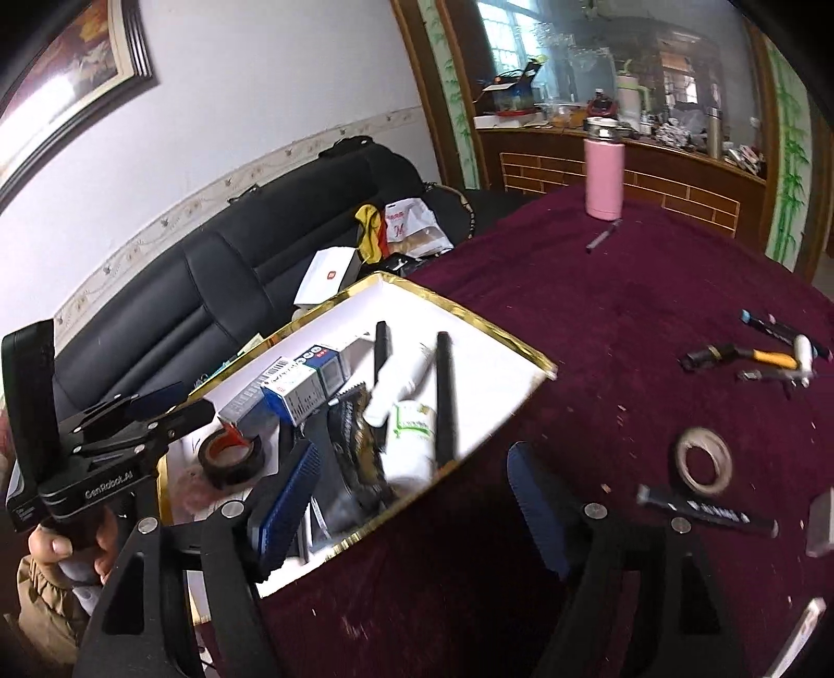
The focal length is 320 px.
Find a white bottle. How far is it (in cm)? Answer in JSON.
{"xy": [404, 370], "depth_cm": 25.5}
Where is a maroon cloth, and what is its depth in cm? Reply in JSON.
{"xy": [450, 589], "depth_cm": 16.0}
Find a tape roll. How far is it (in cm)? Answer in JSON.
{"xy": [227, 462], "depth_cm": 22.5}
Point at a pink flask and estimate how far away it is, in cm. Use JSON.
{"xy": [603, 144], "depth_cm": 34.8}
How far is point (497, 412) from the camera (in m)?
0.241
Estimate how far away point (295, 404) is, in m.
0.245
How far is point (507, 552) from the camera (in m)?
0.169
